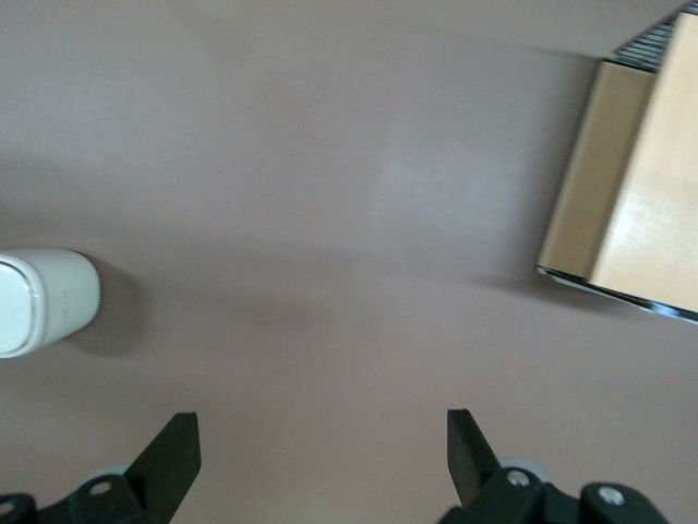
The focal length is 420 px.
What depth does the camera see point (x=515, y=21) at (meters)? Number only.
0.578

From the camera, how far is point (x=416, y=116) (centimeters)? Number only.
59.8

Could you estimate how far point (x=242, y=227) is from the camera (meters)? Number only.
0.626

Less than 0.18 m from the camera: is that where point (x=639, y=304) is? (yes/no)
No

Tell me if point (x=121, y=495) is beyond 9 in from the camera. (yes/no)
No

